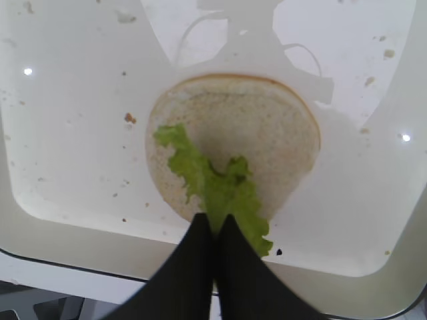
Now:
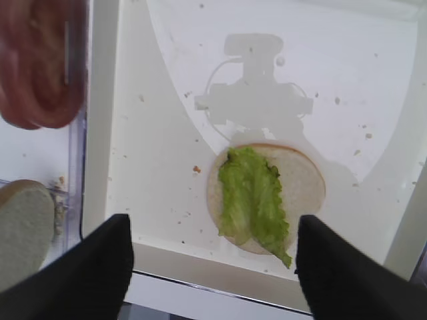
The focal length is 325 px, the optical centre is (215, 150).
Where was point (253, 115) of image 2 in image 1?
[206, 25]
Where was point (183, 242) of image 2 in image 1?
[124, 220]
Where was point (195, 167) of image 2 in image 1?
[128, 115]
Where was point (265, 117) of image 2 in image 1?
[225, 28]
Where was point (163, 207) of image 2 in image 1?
[91, 174]
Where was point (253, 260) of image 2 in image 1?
hidden
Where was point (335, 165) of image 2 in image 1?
[335, 102]
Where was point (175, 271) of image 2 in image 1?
[115, 259]
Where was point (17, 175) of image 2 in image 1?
out of view
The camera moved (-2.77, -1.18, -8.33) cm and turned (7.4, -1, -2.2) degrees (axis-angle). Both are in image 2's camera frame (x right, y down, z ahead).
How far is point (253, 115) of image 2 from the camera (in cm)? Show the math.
In image 1: (206, 25)
Lens distortion: small
Without the rotation = (206, 25) rotated by (-7.4, 1, 2.2) degrees = (216, 71)
Shift in y = 71 - 115 = -44 px
Pixels from centre = 71 - 150 = -79 px
Depth = (focal length * move down - pixels from centre * move ahead) / shift = (325 * (-1.18) - (-79) * (-8.33)) / (-44) = (-383.5 - 658.07) / (-44) = -1041.57 / (-44) = 23.7 cm
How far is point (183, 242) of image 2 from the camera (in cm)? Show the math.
In image 1: (124, 220)
Lens distortion: small
Without the rotation = (124, 220) rotated by (-7.4, 1, 2.2) degrees = (123, 261)
Shift in x = 123 - 183 = -60 px
Pixels from centre = 123 - 215 = -92 px
Depth = (focal length * move right - pixels from centre * move ahead) / shift = (325 * (-2.77) - (-92) * (-8.33)) / (-60) = (-900.25 - 766.36) / (-60) = -1666.61 / (-60) = 27.8 cm
